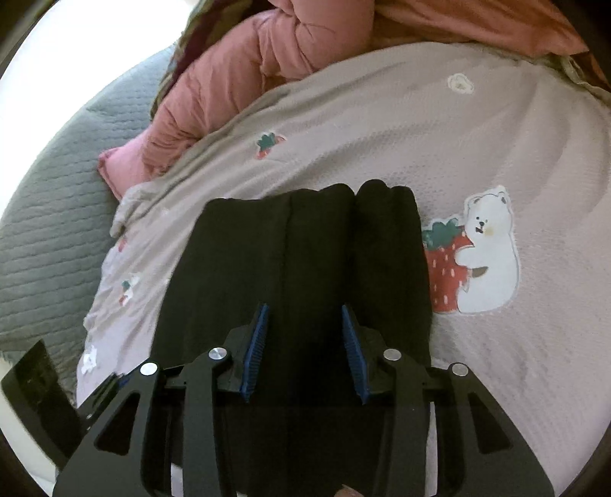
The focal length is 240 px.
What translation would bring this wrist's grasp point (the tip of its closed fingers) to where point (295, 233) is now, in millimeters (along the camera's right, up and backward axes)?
(-6, 48, -17)

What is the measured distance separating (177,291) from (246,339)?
0.112 meters

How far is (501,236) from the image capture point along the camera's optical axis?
11.3 cm

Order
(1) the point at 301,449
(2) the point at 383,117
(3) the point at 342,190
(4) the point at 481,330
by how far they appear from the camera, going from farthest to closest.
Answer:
(2) the point at 383,117, (3) the point at 342,190, (4) the point at 481,330, (1) the point at 301,449

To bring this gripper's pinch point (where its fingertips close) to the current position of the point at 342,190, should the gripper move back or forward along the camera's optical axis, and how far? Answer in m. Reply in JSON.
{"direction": "forward", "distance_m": 0.026}

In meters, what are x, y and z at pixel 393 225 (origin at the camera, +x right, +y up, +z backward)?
(0.057, 0.016, -0.140)

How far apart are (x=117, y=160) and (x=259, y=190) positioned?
78.1cm

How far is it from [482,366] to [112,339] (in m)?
0.599

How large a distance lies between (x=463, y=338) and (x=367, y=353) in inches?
2.92

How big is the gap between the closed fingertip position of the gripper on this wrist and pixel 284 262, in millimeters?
34

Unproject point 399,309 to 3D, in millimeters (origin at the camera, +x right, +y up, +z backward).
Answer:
(52, -32, -117)

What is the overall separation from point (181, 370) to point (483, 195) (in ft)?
0.671

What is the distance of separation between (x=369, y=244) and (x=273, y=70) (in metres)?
0.375

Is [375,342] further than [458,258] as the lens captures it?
No

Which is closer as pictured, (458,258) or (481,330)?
(481,330)

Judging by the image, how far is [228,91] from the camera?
13.84 inches

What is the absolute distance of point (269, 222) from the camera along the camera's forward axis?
0.168 metres

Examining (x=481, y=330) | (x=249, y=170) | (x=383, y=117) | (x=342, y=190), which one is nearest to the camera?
(x=481, y=330)

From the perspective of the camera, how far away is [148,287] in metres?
0.350

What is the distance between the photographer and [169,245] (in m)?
0.362

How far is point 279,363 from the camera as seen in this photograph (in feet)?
0.342

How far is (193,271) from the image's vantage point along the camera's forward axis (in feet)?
0.570

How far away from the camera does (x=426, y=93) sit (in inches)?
7.86

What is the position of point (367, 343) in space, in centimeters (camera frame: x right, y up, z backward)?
(2.5, -3.7, -8.5)

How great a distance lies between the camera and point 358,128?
230mm

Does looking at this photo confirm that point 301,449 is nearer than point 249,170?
Yes

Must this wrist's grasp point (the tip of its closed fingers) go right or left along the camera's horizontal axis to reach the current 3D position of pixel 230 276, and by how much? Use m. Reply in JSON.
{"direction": "left", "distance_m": 0.051}
